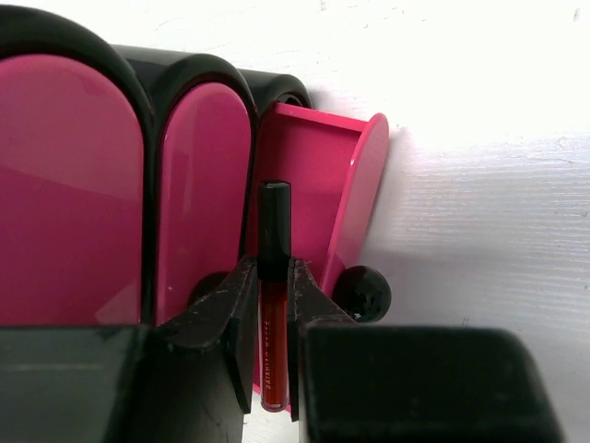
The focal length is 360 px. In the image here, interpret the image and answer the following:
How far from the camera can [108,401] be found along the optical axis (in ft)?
0.110

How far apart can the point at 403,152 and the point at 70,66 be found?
15.7 cm

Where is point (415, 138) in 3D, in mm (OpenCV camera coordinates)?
(67, -45, 190)

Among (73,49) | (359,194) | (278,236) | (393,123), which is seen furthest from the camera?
(393,123)

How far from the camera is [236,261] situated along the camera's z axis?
0.176m

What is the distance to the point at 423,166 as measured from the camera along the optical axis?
19.1cm

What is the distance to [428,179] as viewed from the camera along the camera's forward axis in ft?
0.627

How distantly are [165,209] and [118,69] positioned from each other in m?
0.046

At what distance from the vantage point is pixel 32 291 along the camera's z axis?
0.305 feet

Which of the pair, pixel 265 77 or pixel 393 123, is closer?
pixel 265 77

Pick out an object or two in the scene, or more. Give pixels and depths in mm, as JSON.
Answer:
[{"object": "pink drawer", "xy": [317, 175], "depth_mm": 208}]

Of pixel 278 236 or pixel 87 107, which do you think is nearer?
pixel 87 107

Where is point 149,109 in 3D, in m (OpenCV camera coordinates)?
(-0.042, -0.035, 0.109)

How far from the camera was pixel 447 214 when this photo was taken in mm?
190

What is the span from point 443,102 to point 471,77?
0.016m

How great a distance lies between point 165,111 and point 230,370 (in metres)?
0.081

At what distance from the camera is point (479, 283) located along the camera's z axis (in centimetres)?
19.0

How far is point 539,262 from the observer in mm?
174
